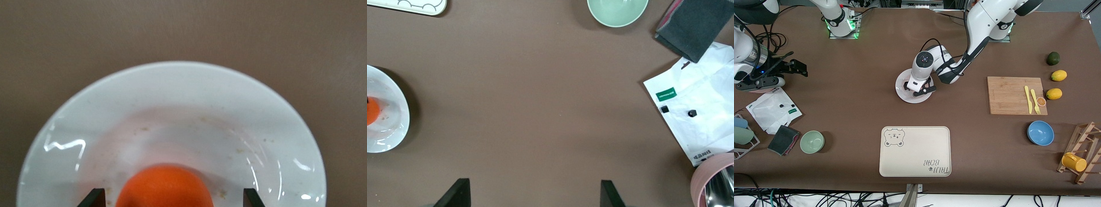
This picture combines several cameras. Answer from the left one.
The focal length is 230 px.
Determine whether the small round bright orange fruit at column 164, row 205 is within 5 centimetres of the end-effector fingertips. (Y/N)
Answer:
Y
